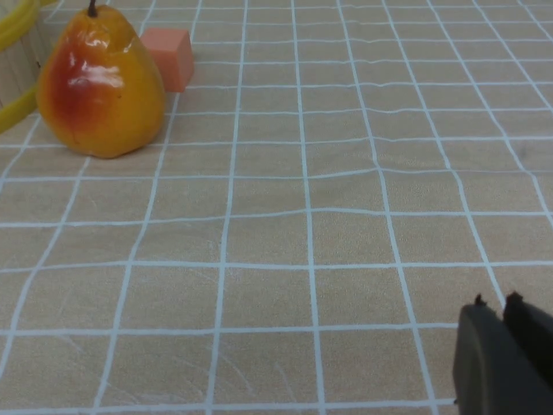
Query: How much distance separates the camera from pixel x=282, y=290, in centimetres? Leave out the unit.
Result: 27.2
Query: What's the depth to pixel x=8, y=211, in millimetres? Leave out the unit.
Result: 322
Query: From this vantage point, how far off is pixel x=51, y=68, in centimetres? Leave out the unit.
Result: 32.3
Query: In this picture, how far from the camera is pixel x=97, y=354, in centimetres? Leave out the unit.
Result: 24.6
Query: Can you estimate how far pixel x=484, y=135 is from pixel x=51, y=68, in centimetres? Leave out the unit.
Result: 29.4
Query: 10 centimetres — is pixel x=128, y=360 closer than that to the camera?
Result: no
